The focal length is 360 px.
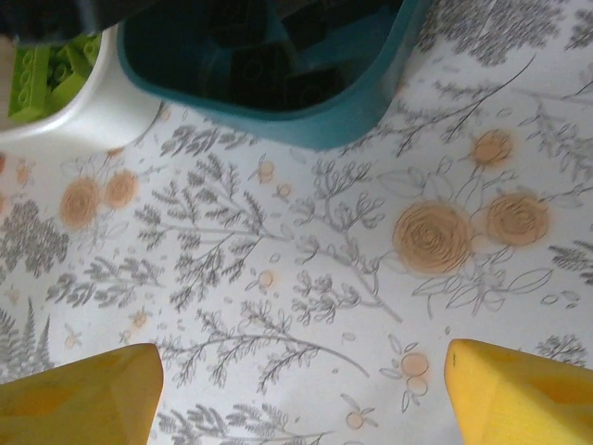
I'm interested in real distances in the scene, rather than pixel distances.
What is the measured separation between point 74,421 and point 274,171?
18.2cm

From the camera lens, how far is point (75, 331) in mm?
259

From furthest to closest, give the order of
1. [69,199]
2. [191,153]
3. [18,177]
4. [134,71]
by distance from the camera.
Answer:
[18,177]
[69,199]
[191,153]
[134,71]

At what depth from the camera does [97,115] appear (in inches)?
8.78

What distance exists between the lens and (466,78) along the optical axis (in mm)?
199

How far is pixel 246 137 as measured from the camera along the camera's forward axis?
0.241 meters

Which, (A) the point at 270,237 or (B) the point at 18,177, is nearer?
(A) the point at 270,237

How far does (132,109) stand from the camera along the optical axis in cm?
24.2

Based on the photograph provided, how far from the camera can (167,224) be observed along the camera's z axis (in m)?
0.249

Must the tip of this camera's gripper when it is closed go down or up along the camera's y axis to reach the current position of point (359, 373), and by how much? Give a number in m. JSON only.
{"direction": "down", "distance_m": 0.043}

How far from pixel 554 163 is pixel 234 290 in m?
0.186

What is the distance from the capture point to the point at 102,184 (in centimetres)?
27.8

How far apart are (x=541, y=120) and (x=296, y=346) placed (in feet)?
0.578

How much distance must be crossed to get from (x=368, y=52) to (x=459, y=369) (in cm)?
19.2

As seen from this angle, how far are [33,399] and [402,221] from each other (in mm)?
170

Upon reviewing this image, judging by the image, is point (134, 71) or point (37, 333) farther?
point (37, 333)

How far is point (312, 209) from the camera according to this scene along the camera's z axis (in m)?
0.216

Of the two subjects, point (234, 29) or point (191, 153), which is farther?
point (191, 153)

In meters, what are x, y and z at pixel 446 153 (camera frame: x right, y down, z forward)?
(0.080, -0.037, 0.196)

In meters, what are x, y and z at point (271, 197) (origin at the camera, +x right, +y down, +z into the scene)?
(-0.017, -0.016, 0.226)

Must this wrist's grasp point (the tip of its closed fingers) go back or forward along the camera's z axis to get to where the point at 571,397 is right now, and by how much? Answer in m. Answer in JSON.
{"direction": "back", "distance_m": 0.023}

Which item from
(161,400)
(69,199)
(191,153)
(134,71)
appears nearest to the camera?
(134,71)

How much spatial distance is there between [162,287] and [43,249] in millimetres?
124

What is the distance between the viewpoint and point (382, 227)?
20.0 cm

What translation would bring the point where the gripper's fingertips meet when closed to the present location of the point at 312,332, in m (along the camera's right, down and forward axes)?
(0.006, 0.026, 0.108)

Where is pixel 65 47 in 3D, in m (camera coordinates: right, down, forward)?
(-0.185, -0.138, 0.283)

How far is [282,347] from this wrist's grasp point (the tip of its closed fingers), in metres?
0.118
